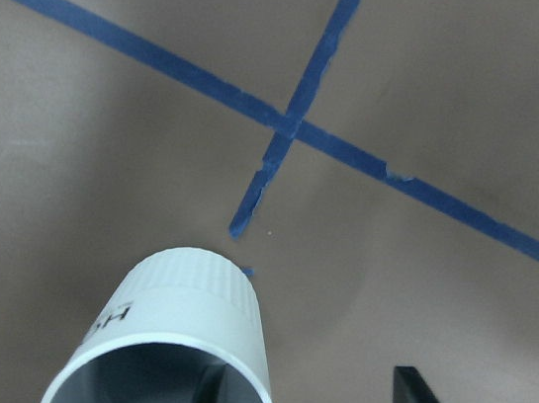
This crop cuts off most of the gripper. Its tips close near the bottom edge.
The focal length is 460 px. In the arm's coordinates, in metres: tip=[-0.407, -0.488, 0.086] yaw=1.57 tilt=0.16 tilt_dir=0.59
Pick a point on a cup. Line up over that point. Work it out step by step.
Cup: at (185, 304)
Going straight down, the gripper lands at: (280, 289)
Gap right in the image ≈ -0.044 m
Gap up in the image ≈ 0.023 m (as if seen from straight overhead; perspective puts the point's pixel below the landing spot)
Image right, in the arm's axes = (cos(yaw), sin(yaw)) = (cos(1.57), sin(1.57)) = (0.001, 1.000)
Image up, in the arm's axes = (-sin(yaw), cos(yaw)) = (-1.000, 0.001)
Move = gap right * image right + gap up * image up = -0.044 * (0.001, 1.000) + 0.023 * (-1.000, 0.001) = (-0.023, -0.044) m
New position = tip + move = (-0.407, -0.488) + (-0.023, -0.044) = (-0.430, -0.532) m
Distance to move = sqrt((-0.023)^2 + (-0.044)^2) = 0.050 m
Already lined up (within 0.02 m)? 0.050 >= 0.02, so no
